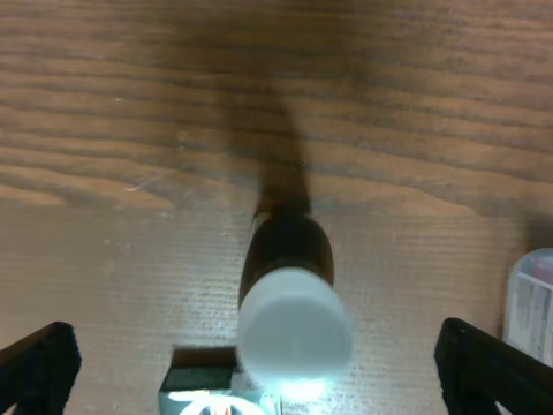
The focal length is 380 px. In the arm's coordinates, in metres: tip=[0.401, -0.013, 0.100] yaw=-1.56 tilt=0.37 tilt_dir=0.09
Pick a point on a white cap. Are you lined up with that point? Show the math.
White cap: pixel (295, 323)
Going straight down, the gripper lands at: (243, 340)
Gap right in the image ≈ 0.012 m
Gap up in the image ≈ 0.006 m
Image right, in the arm's axes = (cos(yaw), sin(yaw)) = (cos(-1.56), sin(-1.56)) = (0.011, -1.000)
Image up, in the arm's axes = (-sin(yaw), cos(yaw)) = (1.000, 0.011)
Move = gap right × image right + gap up × image up = 0.012 × (0.011, -1.000) + 0.006 × (1.000, 0.011) = (0.006, -0.012) m
Goal = tip + move = (0.401, -0.013) + (0.006, -0.012) = (0.407, -0.025) m
Distance to move = √(0.006² + (-0.012)²) = 0.013 m
Lined up (within 0.02 m)? 0.013 < 0.02, so yes
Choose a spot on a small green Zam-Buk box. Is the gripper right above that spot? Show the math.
Small green Zam-Buk box: pixel (205, 387)
Going straight down, the gripper lands at: (243, 340)
Gap right in the image ≈ -0.023 m
Gap up in the image ≈ -0.065 m
Image right, in the arm's axes = (cos(yaw), sin(yaw)) = (cos(-1.56), sin(-1.56)) = (0.011, -1.000)
Image up, in the arm's axes = (-sin(yaw), cos(yaw)) = (1.000, 0.011)
Move = gap right × image right + gap up × image up = -0.023 × (0.011, -1.000) + (-0.065) × (1.000, 0.011) = (-0.065, 0.022) m
Goal = tip + move = (0.401, -0.013) + (-0.065, 0.022) = (0.336, 0.009) m
Distance to move = √((-0.065)² + 0.022²) = 0.069 m
Lined up (within 0.02 m)? 0.069 ≥ 0.02, so no
